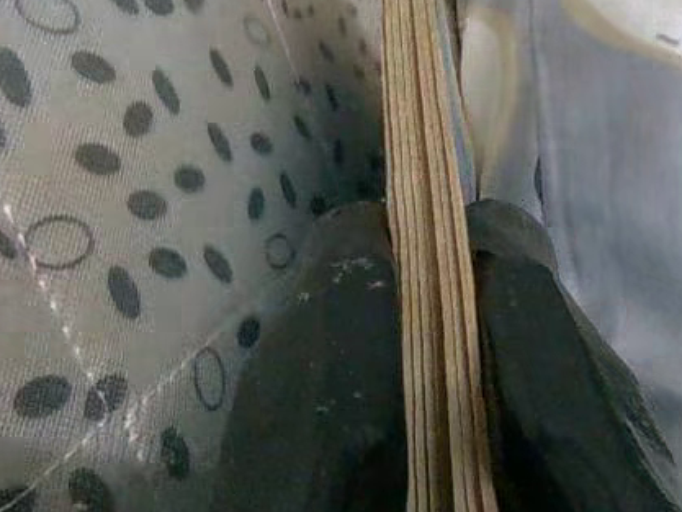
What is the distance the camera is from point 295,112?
13.4 cm

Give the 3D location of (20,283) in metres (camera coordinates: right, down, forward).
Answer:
(-0.038, 0.003, 0.082)

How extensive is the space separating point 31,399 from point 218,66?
63 millimetres

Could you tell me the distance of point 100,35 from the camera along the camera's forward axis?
9.5 cm

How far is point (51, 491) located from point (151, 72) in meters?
0.059

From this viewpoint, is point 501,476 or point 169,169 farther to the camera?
point 169,169

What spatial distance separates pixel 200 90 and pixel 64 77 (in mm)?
25

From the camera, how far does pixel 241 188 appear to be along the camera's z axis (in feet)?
0.369

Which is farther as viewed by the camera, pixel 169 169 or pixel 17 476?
pixel 169 169

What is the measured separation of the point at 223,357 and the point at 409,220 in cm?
3.9

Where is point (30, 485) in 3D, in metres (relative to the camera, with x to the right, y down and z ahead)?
(-0.035, 0.026, 0.080)

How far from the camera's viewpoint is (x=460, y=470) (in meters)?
0.066

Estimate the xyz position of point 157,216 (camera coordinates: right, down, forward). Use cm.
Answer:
(-2.6, -0.6, 9.6)

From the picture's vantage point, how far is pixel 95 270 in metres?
0.088

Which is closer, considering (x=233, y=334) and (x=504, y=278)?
(x=504, y=278)

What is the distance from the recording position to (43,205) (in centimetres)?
8.5

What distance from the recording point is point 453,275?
7.2 cm

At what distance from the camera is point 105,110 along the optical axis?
0.306ft

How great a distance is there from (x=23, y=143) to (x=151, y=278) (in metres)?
0.024

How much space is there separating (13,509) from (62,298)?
0.024 metres

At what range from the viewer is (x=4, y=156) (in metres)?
0.083
